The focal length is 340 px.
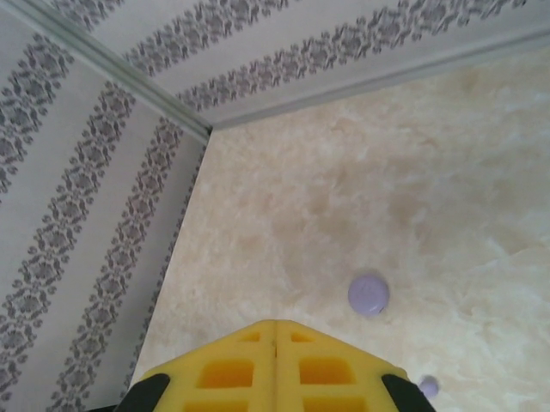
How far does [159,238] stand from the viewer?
78.7 cm

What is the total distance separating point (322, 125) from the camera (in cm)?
59.1

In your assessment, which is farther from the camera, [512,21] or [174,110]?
[174,110]

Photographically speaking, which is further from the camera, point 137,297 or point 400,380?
point 137,297

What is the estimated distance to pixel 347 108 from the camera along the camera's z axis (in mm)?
569

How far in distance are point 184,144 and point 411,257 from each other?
2.044ft

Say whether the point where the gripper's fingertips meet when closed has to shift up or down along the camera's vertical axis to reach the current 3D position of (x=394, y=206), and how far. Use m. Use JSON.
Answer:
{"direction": "up", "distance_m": 0.040}

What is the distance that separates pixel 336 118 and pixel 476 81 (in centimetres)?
21.1

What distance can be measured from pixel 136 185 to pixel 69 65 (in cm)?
26.3

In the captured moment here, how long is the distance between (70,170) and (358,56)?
1.853ft

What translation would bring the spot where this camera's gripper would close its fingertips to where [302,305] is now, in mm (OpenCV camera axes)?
(38, 100, 387)

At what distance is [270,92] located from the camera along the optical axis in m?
0.68

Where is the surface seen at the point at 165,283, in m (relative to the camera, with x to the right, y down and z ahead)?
(-0.229, 0.155, 0.704)

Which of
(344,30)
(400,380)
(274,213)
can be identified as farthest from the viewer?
(274,213)

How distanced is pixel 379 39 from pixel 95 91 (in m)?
0.55

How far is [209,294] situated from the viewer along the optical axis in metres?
0.61

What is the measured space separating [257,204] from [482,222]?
360mm

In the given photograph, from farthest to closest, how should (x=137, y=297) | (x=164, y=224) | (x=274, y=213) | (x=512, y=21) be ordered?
1. (x=164, y=224)
2. (x=137, y=297)
3. (x=274, y=213)
4. (x=512, y=21)

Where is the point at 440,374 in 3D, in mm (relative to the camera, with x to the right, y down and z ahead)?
(171, 171, 346)

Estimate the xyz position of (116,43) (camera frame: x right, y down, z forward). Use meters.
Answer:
(-0.309, -0.324, 0.652)

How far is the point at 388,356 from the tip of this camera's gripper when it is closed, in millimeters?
345

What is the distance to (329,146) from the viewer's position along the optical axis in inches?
22.15

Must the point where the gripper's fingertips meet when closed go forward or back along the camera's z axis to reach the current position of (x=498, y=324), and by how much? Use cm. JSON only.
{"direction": "forward", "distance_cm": 23.9}

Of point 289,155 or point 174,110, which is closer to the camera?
point 289,155

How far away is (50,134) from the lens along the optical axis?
0.62 m

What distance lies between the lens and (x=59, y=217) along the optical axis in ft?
2.07

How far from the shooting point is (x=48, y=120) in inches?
24.32
